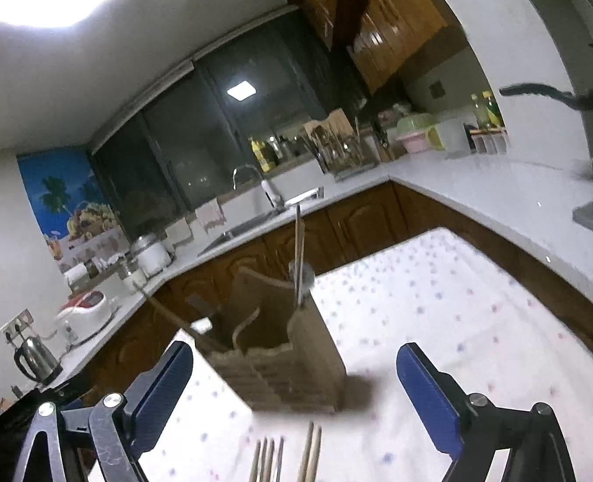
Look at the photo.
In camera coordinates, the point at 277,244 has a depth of 1299 millimeters.
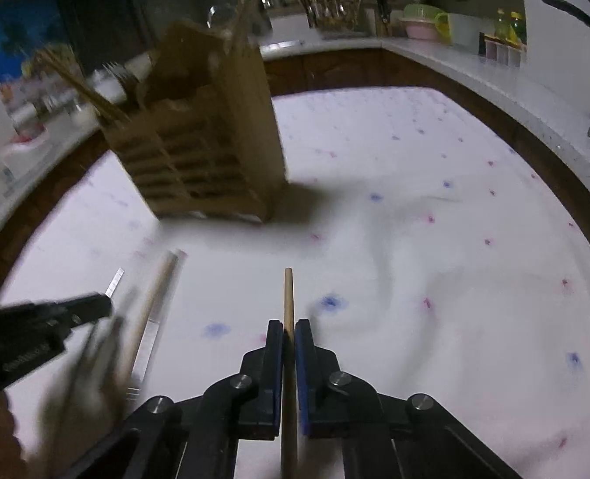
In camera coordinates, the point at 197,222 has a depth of 227 millimeters.
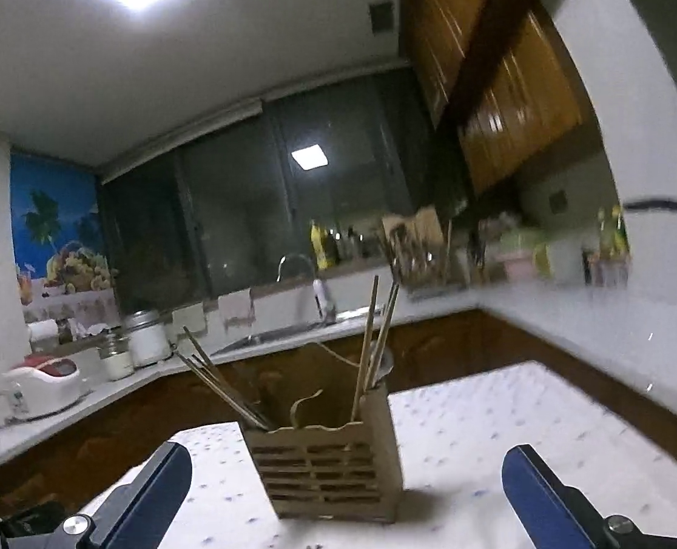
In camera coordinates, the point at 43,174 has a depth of 1618 millimeters.
